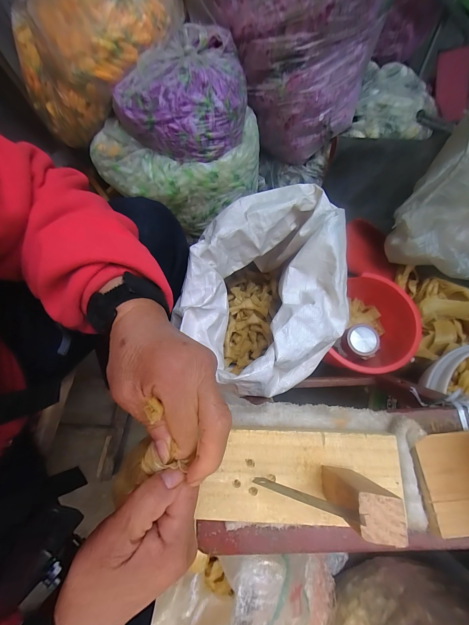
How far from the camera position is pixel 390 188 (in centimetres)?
77.1

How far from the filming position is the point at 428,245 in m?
0.620

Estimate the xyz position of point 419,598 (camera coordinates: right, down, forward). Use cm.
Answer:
(31.6, 49.0, 43.2)

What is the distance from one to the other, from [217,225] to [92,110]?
1.531 ft

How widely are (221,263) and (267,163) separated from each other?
0.606 metres

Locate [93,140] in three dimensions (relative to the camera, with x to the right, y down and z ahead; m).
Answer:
(-0.352, -0.429, 0.629)

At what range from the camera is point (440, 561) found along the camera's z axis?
0.501 m

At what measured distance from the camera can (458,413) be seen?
0.875ft

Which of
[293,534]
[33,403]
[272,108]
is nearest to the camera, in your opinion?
[293,534]

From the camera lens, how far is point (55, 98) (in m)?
0.578

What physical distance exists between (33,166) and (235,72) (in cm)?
51.8

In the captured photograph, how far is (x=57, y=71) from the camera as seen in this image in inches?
20.41

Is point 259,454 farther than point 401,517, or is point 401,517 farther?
point 259,454

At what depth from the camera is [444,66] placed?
2.968 feet

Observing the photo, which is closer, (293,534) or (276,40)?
(293,534)

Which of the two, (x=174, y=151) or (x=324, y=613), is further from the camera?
(x=174, y=151)

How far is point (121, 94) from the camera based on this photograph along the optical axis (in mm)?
532

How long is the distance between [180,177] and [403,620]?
935 mm

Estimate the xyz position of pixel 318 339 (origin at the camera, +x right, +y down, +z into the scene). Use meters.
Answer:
(0.128, 0.041, 0.385)

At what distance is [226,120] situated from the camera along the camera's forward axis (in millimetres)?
546

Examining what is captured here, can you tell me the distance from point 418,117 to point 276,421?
3.141ft

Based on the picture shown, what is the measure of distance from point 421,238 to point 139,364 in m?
0.728

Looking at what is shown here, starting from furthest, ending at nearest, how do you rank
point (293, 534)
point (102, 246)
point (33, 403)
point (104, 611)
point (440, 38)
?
point (440, 38)
point (33, 403)
point (293, 534)
point (102, 246)
point (104, 611)
